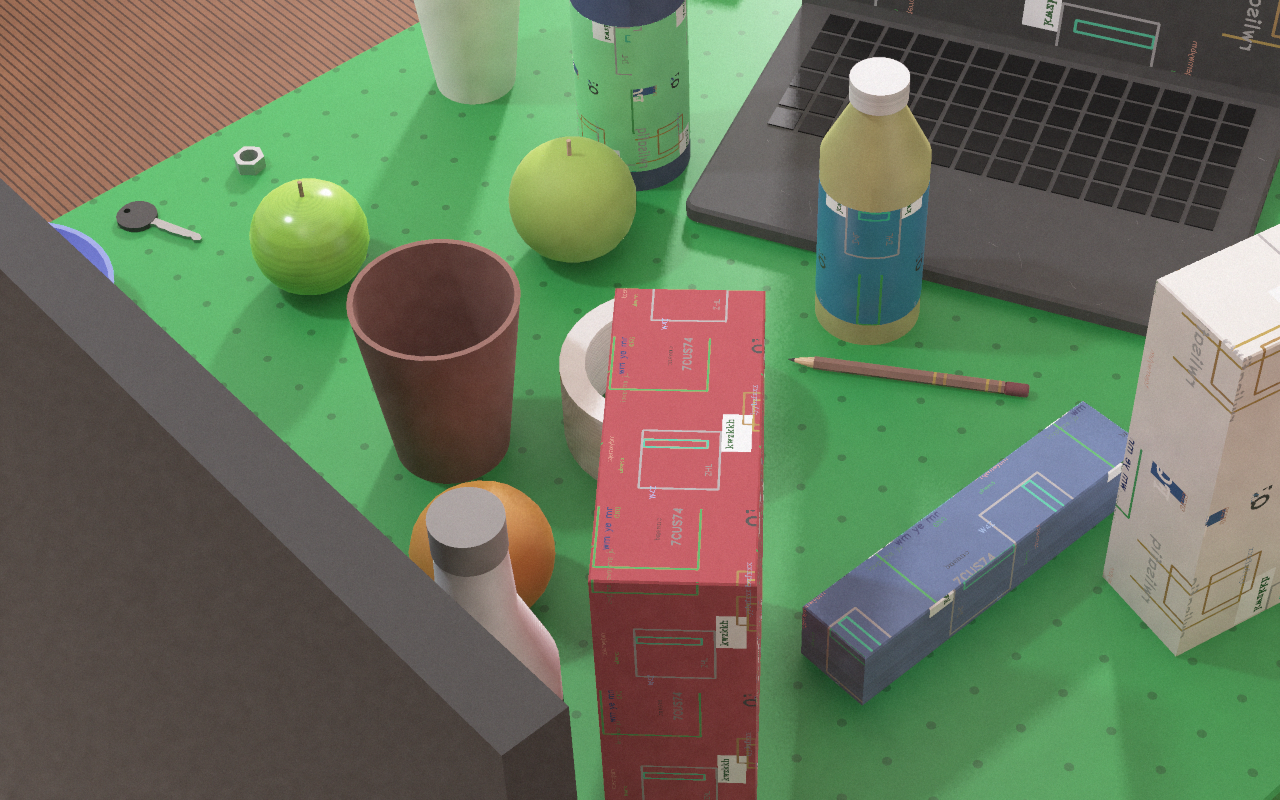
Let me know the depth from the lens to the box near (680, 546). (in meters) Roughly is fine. 0.9 metres
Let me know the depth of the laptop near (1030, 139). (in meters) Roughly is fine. 1.3 metres
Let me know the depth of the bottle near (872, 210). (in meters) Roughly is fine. 1.2 metres
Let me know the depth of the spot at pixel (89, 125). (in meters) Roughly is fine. 2.6 metres
